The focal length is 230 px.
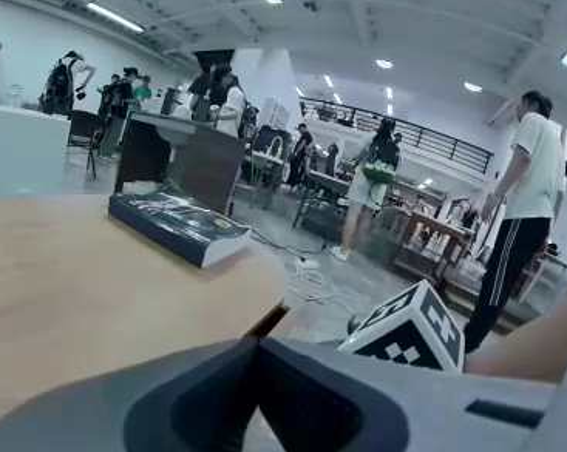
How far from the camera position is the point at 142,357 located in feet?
0.54

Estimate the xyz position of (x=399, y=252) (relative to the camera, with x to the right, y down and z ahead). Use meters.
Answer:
(1.423, 0.319, 2.753)

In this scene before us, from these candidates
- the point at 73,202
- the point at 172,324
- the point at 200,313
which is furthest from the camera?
the point at 73,202

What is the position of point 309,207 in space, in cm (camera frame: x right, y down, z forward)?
(36.5, -25.7, 323.4)

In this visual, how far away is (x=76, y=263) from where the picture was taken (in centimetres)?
22.9

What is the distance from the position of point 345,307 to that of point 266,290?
46.93 inches

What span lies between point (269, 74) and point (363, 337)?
4196 mm

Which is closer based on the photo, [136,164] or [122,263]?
[122,263]

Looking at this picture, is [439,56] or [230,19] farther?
[230,19]

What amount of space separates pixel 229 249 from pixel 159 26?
5032 millimetres

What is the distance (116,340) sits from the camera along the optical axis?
16.7 centimetres

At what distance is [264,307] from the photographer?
317mm

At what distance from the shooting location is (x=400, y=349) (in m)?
0.14

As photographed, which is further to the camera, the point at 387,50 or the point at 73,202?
the point at 387,50

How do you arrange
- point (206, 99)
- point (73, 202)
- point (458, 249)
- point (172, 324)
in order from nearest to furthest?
1. point (172, 324)
2. point (73, 202)
3. point (206, 99)
4. point (458, 249)

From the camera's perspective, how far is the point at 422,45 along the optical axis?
7.868 feet

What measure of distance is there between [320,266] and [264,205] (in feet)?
6.18

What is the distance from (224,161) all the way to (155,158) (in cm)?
73.4

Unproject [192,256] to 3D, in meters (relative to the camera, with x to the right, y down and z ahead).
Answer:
(-0.143, 0.049, 0.347)

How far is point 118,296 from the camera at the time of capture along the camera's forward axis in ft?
0.71

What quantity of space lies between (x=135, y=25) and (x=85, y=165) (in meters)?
3.04

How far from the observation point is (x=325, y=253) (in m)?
2.39

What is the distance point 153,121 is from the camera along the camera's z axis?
1.26 m
